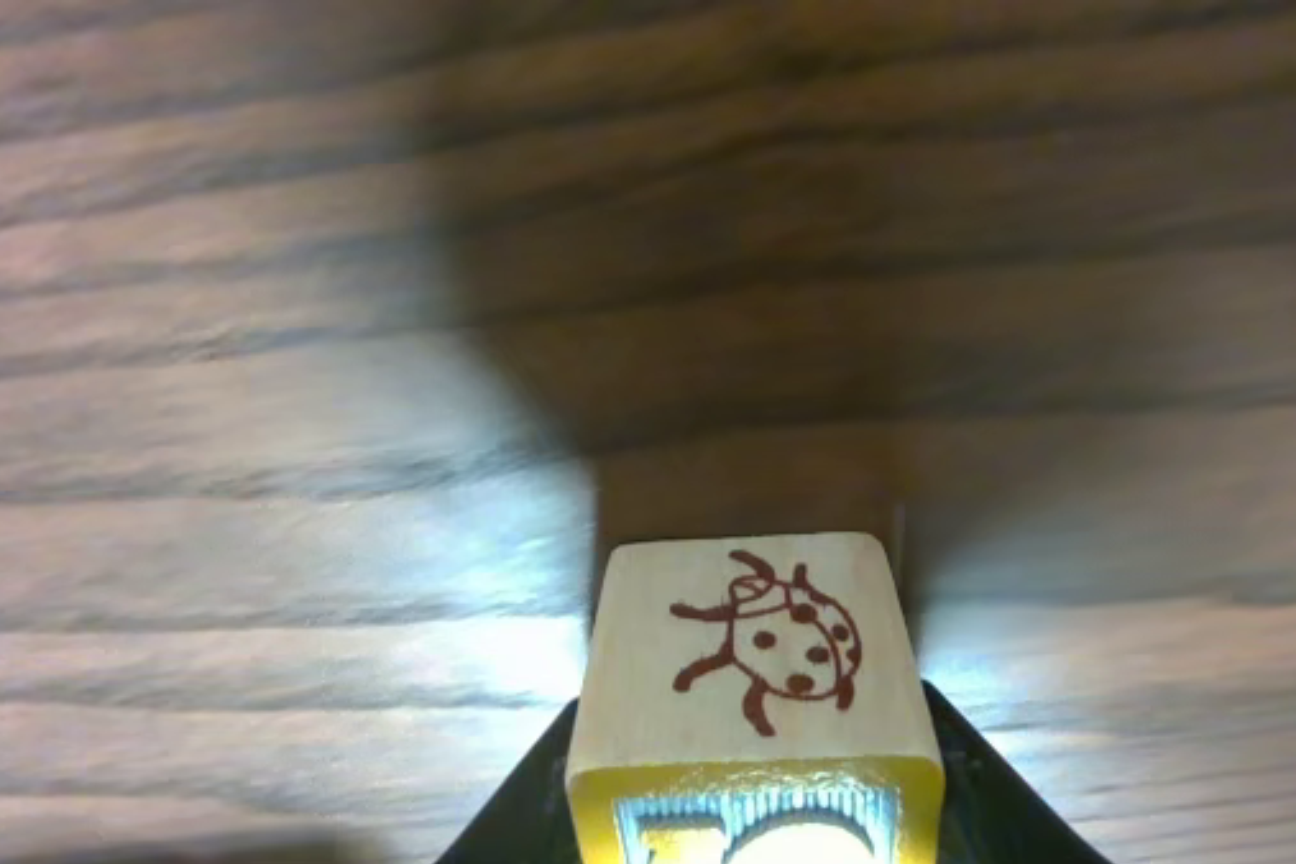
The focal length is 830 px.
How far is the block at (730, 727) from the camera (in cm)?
7.2
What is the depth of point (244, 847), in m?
0.119
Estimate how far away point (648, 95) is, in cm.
6.9
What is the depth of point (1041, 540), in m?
0.090
